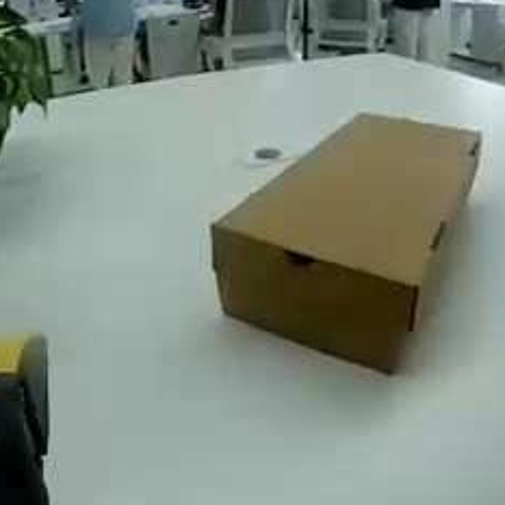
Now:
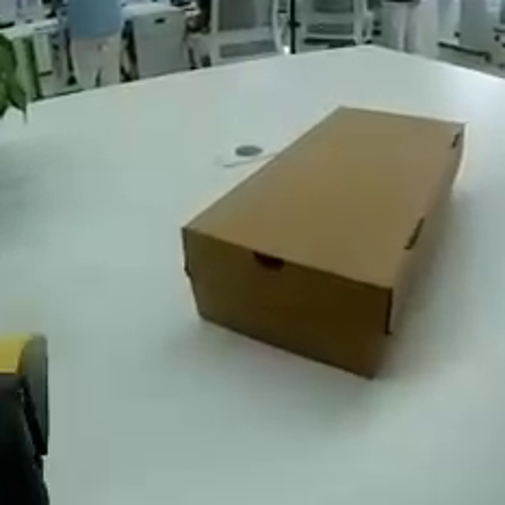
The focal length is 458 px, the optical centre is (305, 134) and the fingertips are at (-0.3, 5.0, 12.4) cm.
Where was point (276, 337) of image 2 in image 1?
[298, 332]
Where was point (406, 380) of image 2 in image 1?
[423, 377]
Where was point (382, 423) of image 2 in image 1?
[398, 420]
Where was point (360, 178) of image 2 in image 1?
[384, 182]
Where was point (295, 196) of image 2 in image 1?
[321, 197]
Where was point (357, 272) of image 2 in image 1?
[385, 270]
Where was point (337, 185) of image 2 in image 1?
[361, 187]
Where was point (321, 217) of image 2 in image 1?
[348, 218]
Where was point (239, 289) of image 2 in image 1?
[265, 285]
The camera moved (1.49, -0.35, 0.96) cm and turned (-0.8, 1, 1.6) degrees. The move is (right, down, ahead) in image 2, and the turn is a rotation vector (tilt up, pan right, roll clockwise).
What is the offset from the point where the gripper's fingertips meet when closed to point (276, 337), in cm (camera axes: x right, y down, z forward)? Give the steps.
Match in image 1: (298, 332)
Lens distortion: too large to triangulate
Depth: about 31.5 cm
Right of the camera: about -2.2 cm
Down from the camera: about 15.0 cm
Offset = (right, down, depth) - fingertips = (-2.2, 15.0, 31.5) - (-0.3, 5.0, 12.4) = (-1.9, 10.0, 19.1) cm
Between the fingers? no
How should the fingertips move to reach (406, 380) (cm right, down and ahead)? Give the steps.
Match in image 1: (423, 377)
Lens distortion: too large to triangulate
Depth: about 28.4 cm
Right of the camera: about 7.1 cm
Down from the camera: about 17.3 cm
Offset = (right, down, depth) - fingertips = (7.1, 17.3, 28.4) - (-0.3, 5.0, 12.4) = (7.4, 12.3, 16.0) cm
Between the fingers? no
